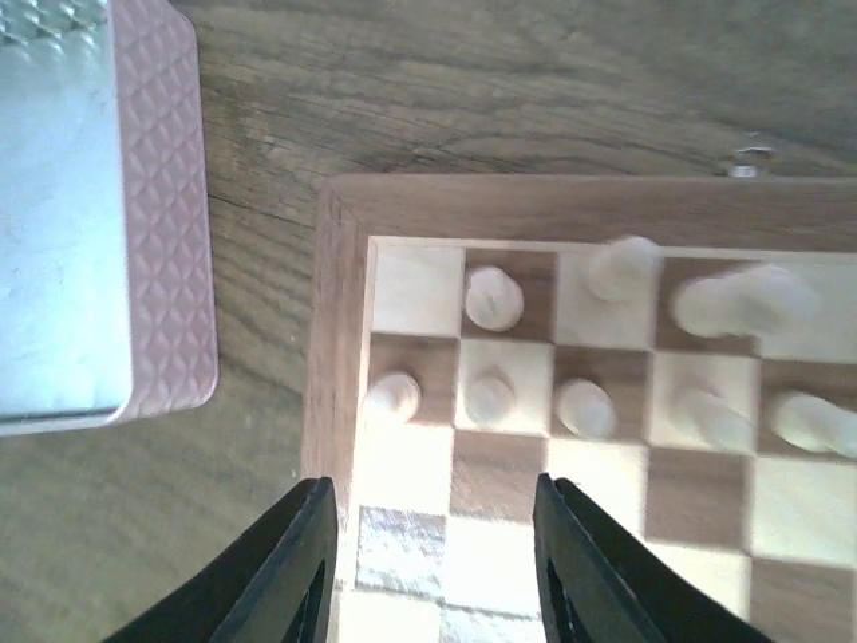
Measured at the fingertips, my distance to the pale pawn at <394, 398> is eight centimetres.
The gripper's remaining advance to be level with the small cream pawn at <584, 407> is five centimetres.
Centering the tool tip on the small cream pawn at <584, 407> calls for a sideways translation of four centimetres to the right.
